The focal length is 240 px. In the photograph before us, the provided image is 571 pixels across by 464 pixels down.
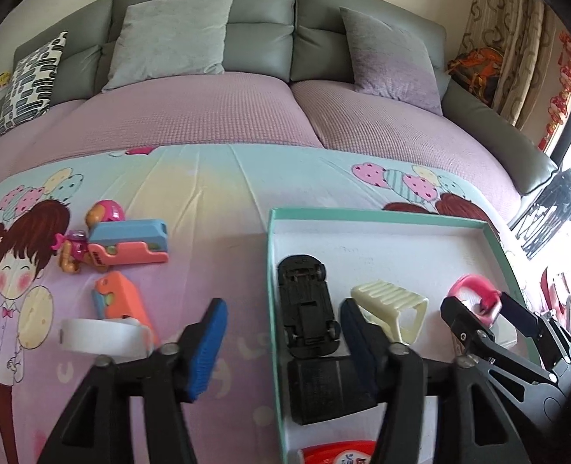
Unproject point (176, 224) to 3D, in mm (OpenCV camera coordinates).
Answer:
(-103, -8, 211)

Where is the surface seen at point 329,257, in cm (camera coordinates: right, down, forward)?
(3.8, 2.2, 20.7)

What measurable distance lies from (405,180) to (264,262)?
25.2cm

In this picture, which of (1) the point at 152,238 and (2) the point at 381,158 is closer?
(1) the point at 152,238

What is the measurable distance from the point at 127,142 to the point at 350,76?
0.764 m

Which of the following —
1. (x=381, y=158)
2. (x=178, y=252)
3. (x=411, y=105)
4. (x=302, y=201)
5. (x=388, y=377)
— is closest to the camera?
(x=388, y=377)

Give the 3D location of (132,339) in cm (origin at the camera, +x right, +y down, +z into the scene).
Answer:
(-8.4, 5.8, 10.2)

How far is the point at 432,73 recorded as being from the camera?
665 millimetres

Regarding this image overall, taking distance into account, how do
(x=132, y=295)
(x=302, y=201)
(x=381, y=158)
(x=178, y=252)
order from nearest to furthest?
(x=132, y=295) → (x=178, y=252) → (x=302, y=201) → (x=381, y=158)

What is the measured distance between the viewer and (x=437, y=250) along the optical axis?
0.754 feet

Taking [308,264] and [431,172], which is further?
[431,172]

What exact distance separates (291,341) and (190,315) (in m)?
0.079

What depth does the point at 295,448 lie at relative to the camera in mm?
107

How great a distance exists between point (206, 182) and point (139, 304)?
15.3cm

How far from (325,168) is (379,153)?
0.182m

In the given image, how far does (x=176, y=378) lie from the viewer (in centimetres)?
6.2

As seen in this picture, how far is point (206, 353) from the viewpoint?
0.257ft

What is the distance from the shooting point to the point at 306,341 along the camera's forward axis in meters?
0.134

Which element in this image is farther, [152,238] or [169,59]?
[169,59]

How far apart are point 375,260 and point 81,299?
27.2cm

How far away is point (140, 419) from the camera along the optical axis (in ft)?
0.333

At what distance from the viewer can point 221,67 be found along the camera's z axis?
1.949ft

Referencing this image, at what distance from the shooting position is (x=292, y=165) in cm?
29.6
